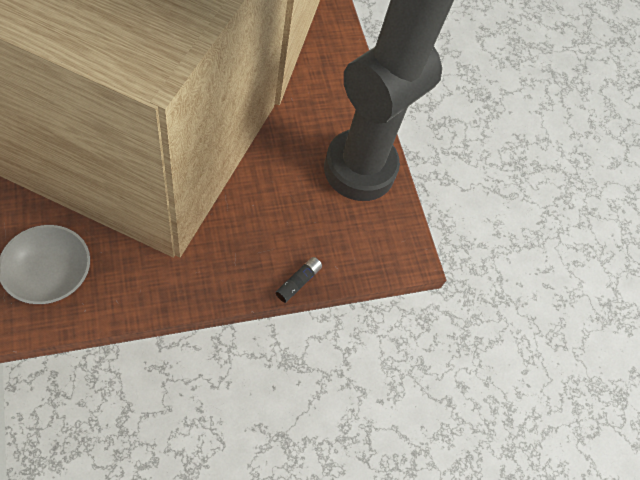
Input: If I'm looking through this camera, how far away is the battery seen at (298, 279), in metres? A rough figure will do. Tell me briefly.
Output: 0.80 meters, roughly.
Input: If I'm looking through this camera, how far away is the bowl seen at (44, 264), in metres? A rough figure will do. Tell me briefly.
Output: 0.78 meters, roughly.
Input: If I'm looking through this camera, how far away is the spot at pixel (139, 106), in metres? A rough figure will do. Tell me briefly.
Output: 0.57 meters, roughly.
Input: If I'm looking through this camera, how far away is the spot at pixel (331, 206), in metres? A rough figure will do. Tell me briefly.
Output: 0.88 meters, roughly.
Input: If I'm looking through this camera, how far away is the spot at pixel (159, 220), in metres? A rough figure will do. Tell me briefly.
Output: 0.74 meters, roughly.
